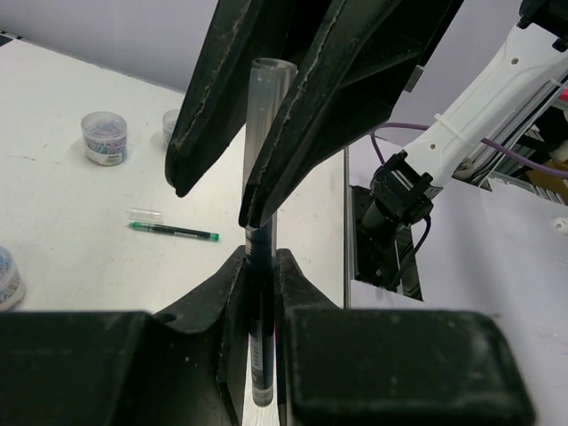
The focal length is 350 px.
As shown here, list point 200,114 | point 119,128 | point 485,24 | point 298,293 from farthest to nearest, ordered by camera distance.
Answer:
point 485,24 → point 119,128 → point 298,293 → point 200,114

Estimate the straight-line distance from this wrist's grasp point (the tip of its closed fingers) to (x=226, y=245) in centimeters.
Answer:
33.6

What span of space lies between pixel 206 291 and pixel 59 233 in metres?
0.404

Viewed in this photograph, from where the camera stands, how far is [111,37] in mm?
675

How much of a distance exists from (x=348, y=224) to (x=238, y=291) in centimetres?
49.2

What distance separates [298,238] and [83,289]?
289mm

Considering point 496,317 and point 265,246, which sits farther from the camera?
point 496,317

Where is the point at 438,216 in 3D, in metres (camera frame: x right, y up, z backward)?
(0.311, -0.001, -0.669)

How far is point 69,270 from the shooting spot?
39.3cm

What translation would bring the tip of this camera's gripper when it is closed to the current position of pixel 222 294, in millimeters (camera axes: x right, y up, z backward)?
(-9, -4, 57)

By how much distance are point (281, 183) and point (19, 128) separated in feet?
1.920

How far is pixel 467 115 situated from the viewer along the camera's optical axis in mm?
412

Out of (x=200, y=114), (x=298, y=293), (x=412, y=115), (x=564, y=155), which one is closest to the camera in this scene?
(x=200, y=114)

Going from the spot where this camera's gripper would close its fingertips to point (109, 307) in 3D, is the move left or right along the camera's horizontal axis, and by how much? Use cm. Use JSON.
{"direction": "left", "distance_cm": 17.8}

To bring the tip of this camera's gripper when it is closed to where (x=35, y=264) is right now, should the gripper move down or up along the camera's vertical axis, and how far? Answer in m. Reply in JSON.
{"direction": "down", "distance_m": 0.038}

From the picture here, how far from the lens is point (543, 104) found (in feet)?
2.119

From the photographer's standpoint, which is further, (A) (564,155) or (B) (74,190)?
(A) (564,155)

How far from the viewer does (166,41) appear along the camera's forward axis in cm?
66.7

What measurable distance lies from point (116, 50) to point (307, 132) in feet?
2.517

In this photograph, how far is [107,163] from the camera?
503 millimetres

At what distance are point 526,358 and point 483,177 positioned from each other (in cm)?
40.3

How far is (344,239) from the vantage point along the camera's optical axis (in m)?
0.557

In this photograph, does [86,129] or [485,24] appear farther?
[485,24]

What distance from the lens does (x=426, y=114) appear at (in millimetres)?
731

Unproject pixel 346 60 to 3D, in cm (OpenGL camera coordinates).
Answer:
(1.4, 3.2, -7.2)

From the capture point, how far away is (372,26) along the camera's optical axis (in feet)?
0.238

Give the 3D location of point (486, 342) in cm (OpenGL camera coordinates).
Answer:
(2.0, -1.2, -3.3)
